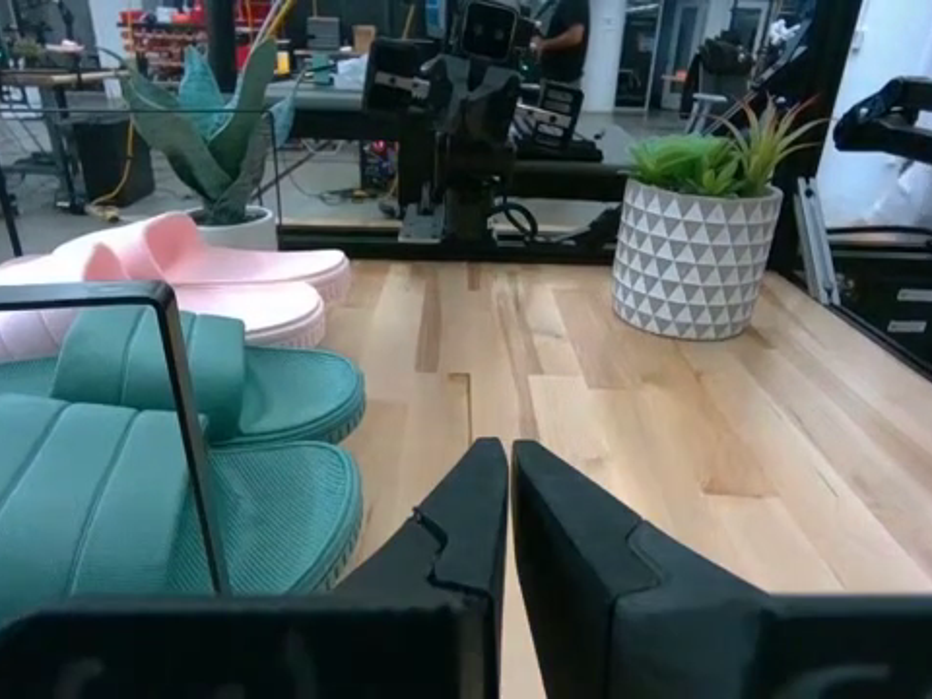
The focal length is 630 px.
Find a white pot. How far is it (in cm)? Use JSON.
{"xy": [692, 239], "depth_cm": 66.1}
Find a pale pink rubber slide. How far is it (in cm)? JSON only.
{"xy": [162, 249], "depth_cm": 56.1}
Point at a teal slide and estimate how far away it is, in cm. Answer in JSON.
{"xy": [274, 395], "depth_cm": 34.4}
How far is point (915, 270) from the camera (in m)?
0.881
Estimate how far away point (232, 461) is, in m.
0.283
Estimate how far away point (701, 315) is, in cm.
67.4
